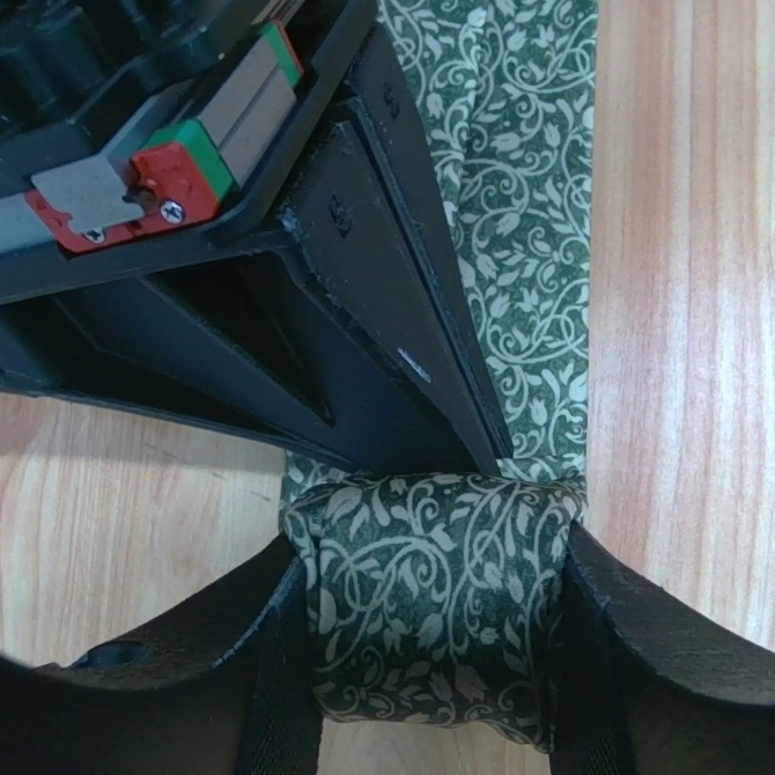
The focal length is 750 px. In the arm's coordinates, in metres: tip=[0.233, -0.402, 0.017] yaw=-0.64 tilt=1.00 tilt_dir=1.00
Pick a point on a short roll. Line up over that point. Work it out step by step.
Short roll: at (436, 599)
Spot straight below the gripper: (439, 519)
Error right in the picture ≈ 0.004 m
Error up in the picture ≈ -0.012 m
Picture right, in the arm's axes = (cos(yaw), sin(yaw)) = (cos(-0.64), sin(-0.64)) = (0.802, -0.597)
Picture up, in the arm's axes = (-sin(yaw), cos(yaw)) = (0.597, 0.802)
Move = error right × picture right + error up × picture up = 0.004 × (0.802, -0.597) + (-0.012) × (0.597, 0.802) = (-0.004, -0.012) m
Goal = tip + move = (0.233, -0.402) + (-0.004, -0.012) = (0.229, -0.414) m
Distance to move = √((-0.004)² + (-0.012)²) = 0.013 m
Already lined up (within 0.02 m)? 0.013 < 0.02, so yes
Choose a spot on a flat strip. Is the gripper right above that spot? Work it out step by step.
Flat strip: at (526, 191)
Spot straight below the gripper: (439, 519)
Error right in the picture ≈ 0.017 m
Error up in the picture ≈ 0.065 m
Picture right, in the arm's axes = (cos(yaw), sin(yaw)) = (cos(-0.64), sin(-0.64)) = (0.802, -0.597)
Picture up, in the arm's axes = (-sin(yaw), cos(yaw)) = (0.597, 0.802)
Move = error right × picture right + error up × picture up = 0.017 × (0.802, -0.597) + 0.065 × (0.597, 0.802) = (0.052, 0.042) m
Goal = tip + move = (0.233, -0.402) + (0.052, 0.042) = (0.285, -0.360) m
Distance to move = √(0.052² + 0.042²) = 0.067 m
Lined up (within 0.02 m)? 0.067 ≥ 0.02, so no
